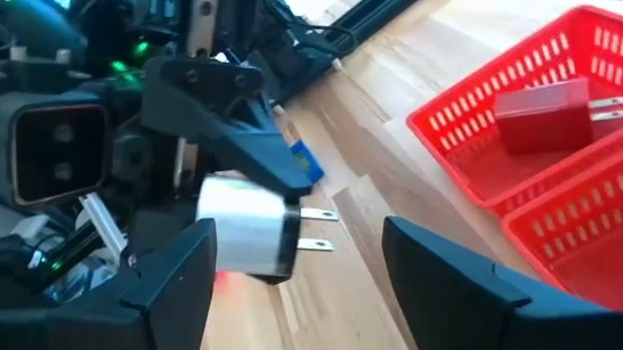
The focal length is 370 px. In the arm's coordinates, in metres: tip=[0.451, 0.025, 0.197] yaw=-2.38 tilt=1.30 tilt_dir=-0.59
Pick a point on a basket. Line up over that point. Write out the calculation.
Basket: at (577, 48)
Going straight down, the gripper lands: below the picture
Error right in the picture ≈ 0.165 m
Error up in the picture ≈ 0.210 m
Picture right, in the arm's axes = (cos(yaw), sin(yaw)) = (cos(-2.38), sin(-2.38)) = (-0.724, -0.690)
Picture up, in the arm's axes = (-sin(yaw), cos(yaw)) = (0.690, -0.724)
Move = error right * picture right + error up * picture up = 0.165 * (-0.724, -0.690) + 0.210 * (0.690, -0.724) = (0.025, -0.266) m
Goal = tip + move = (0.451, 0.025) + (0.025, -0.266) = (0.476, -0.241) m
Length of the move = sqrt(0.025^2 + (-0.266)^2) = 0.267 m
Already lined up (within 0.02 m)? 0.267 >= 0.02, so no
